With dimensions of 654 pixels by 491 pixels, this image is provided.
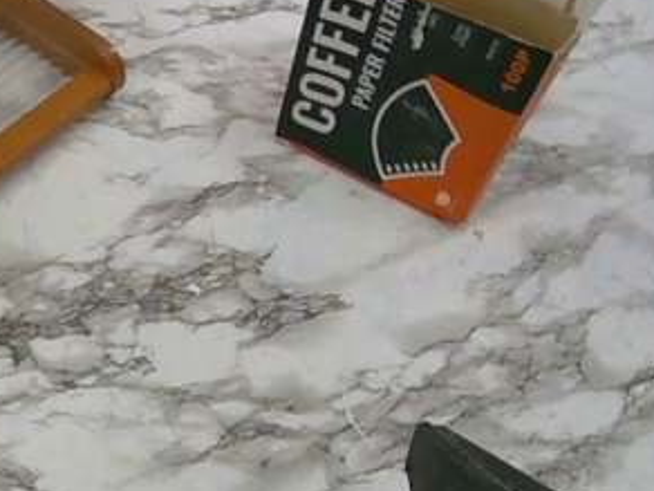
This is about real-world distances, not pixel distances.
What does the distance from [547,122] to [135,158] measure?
0.945 feet

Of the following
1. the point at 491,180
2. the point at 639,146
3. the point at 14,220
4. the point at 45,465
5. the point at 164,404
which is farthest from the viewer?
the point at 639,146

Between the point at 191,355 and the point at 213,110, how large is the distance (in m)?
0.184

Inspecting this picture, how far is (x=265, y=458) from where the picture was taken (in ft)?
1.499

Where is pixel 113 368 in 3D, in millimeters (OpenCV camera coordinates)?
(-117, 67, 466)

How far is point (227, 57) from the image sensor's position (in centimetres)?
62.1

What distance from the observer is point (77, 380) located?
458mm

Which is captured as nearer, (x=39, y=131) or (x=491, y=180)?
(x=39, y=131)

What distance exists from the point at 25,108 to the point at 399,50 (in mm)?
238

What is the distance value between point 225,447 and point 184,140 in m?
0.212

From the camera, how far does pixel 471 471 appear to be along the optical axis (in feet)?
0.402

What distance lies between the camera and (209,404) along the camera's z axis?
46.7 centimetres

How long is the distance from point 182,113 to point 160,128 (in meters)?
0.021

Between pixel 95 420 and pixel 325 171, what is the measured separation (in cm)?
22.6

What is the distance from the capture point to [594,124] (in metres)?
0.655

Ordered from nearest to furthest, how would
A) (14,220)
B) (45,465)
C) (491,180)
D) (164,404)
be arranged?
(45,465), (164,404), (14,220), (491,180)

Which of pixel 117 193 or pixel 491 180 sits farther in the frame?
pixel 491 180

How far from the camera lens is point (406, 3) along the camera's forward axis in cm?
48.7

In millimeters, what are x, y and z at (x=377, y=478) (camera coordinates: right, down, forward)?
(26, 123, 465)

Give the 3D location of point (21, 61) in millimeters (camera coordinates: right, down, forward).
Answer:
(-205, -124, 579)

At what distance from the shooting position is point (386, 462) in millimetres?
471

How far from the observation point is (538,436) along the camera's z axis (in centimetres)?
50.1

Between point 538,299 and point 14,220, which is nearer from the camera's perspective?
point 14,220
